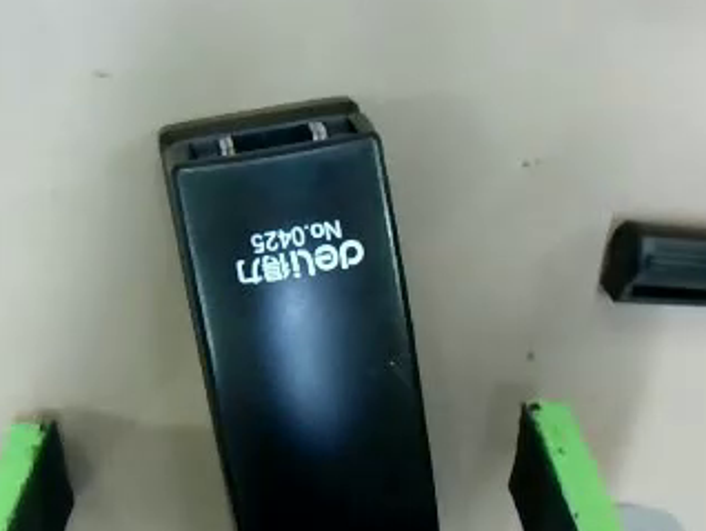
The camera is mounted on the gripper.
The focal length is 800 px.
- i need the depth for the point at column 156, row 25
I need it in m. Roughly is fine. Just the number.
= 0.12
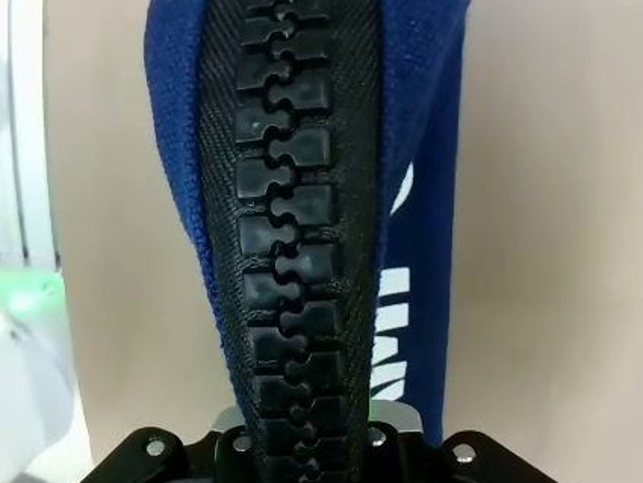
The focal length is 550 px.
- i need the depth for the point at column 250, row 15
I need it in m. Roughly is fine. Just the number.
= 0.07
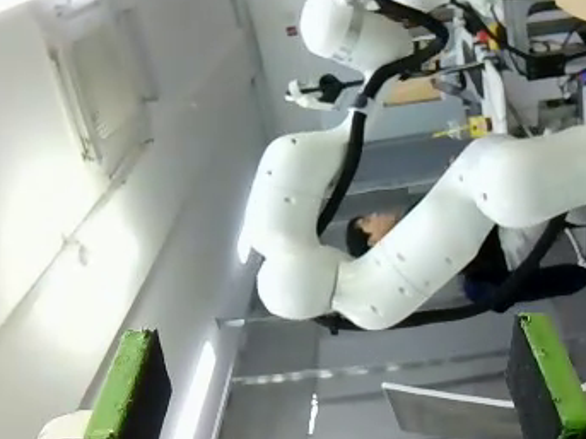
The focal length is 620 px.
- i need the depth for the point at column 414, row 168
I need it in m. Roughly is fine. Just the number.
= 5.14
